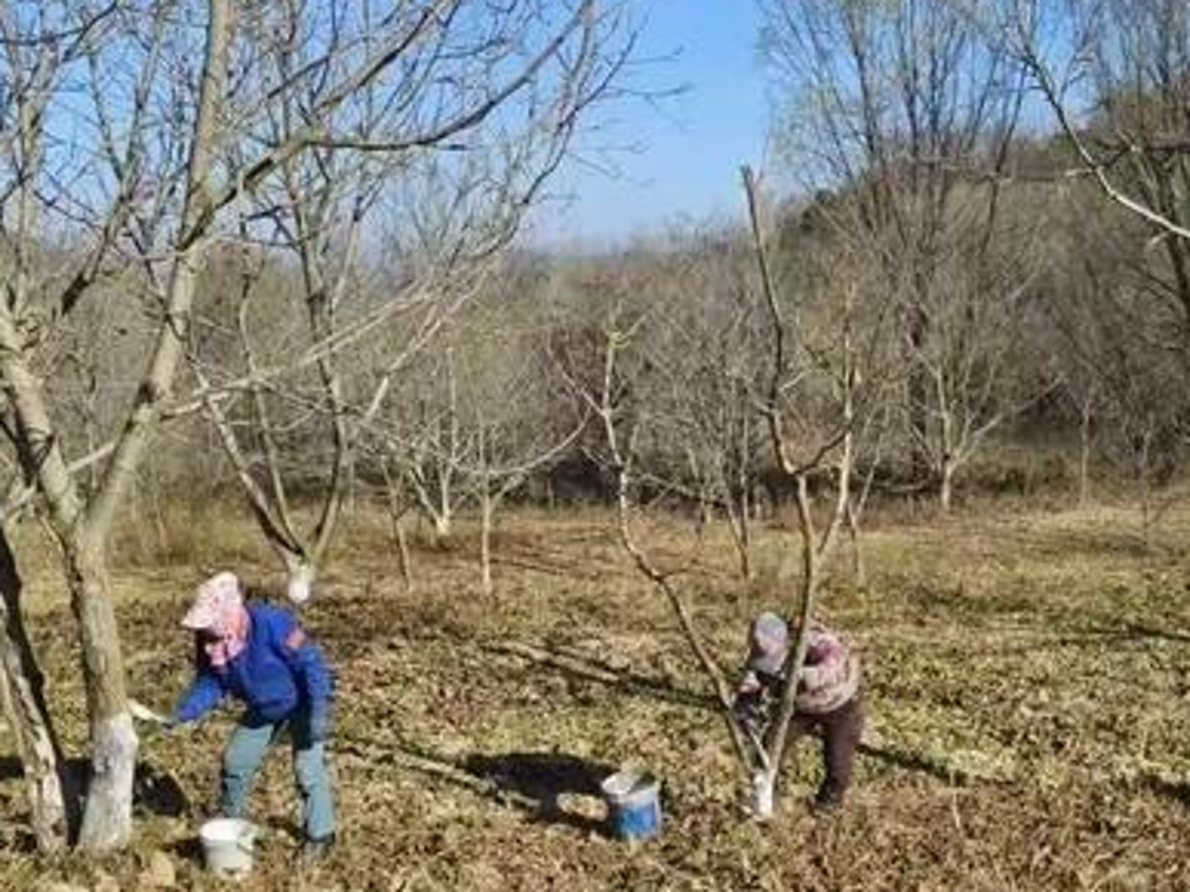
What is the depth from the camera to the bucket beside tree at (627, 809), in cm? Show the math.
Edges: (630, 768), (630, 841)
True size across the line of sight ~ 31.7 cm
Size in pixels = 841 - 768 = 73 px
Focal length ~ 1380 px
Depth = focal length * true size / size in pixels = 1380 * 31.7 / 73 = 599.3 cm
